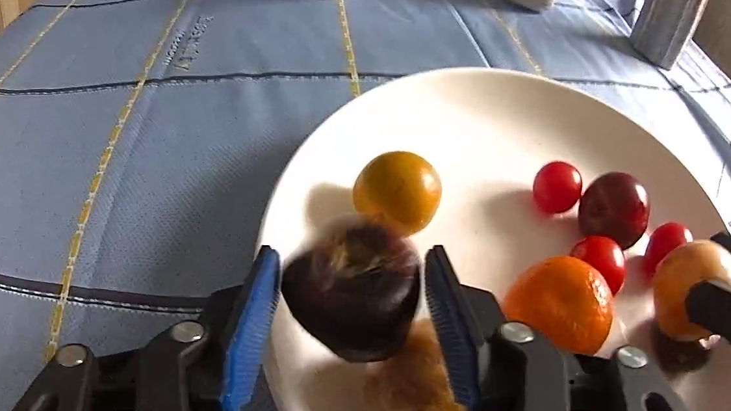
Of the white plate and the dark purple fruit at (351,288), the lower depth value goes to the dark purple fruit.
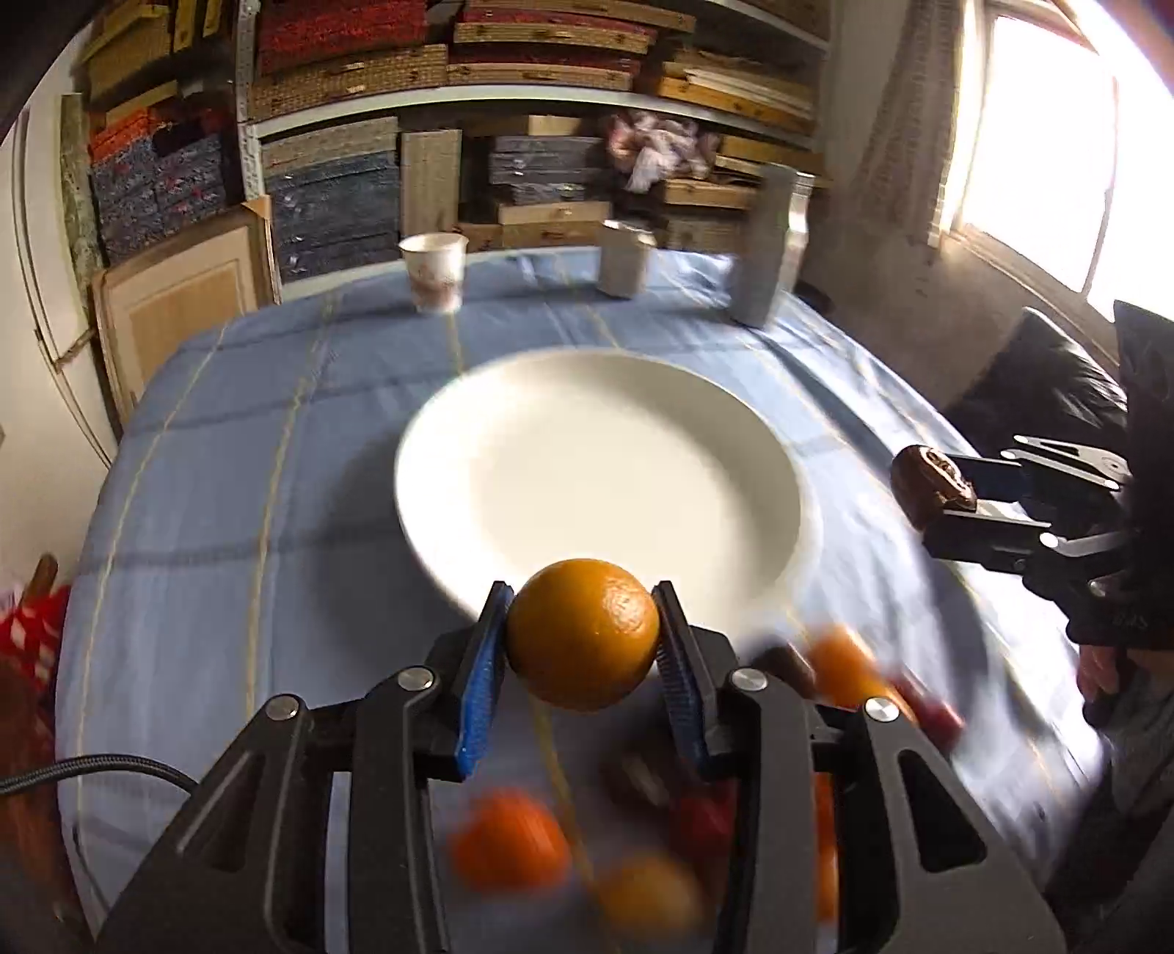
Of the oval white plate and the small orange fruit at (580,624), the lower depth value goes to the small orange fruit.
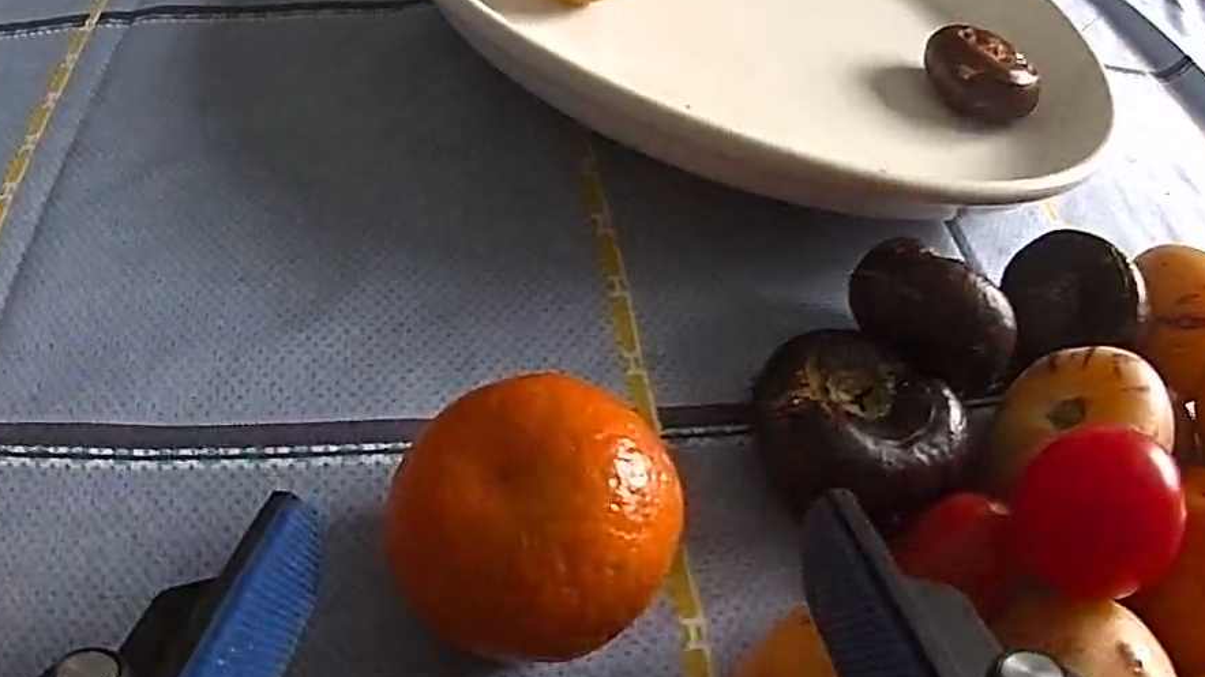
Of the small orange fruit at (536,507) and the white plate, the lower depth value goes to the small orange fruit.
